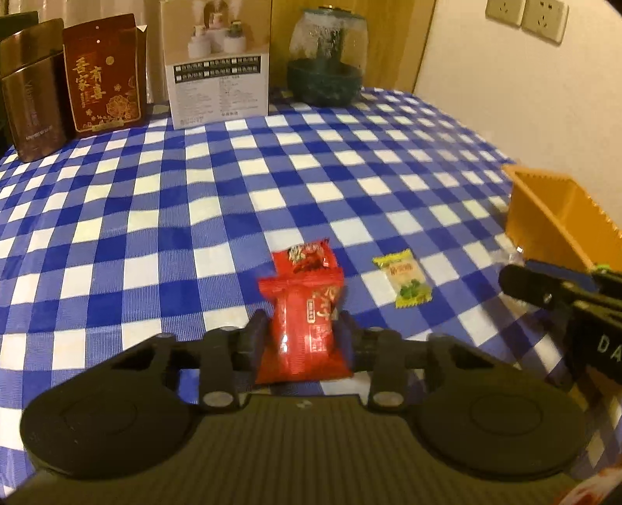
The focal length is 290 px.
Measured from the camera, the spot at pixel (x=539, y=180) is 0.243 m away.
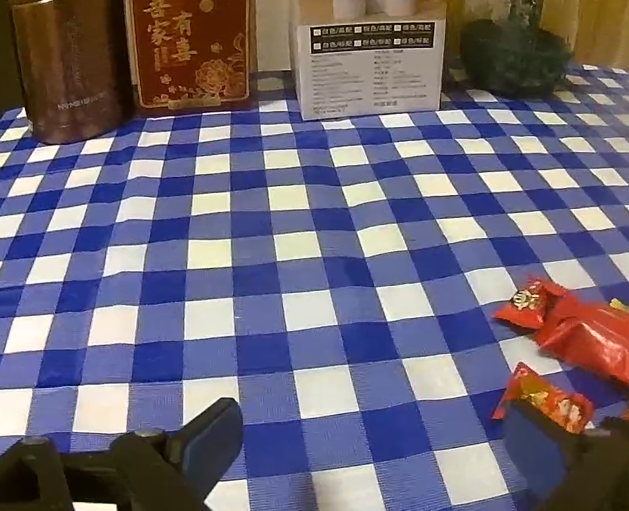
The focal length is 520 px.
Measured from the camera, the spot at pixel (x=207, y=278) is 0.305 m away.
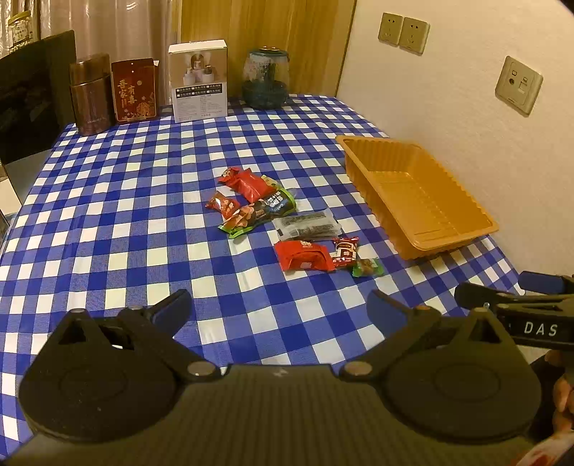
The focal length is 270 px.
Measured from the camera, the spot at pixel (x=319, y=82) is 0.778 m away.
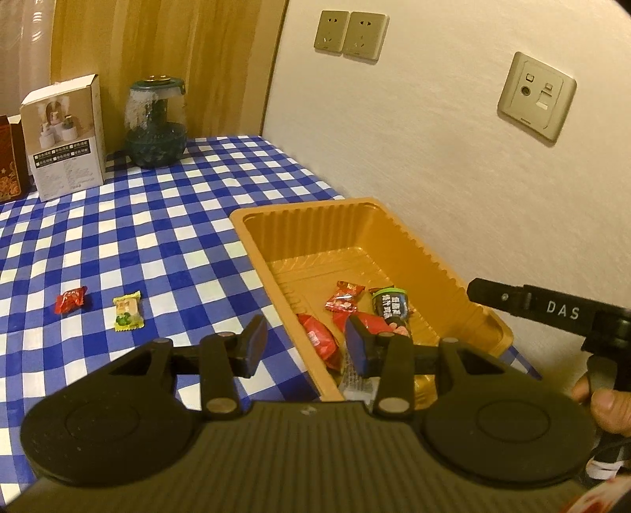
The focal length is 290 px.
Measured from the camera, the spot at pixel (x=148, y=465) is 0.038 m away.
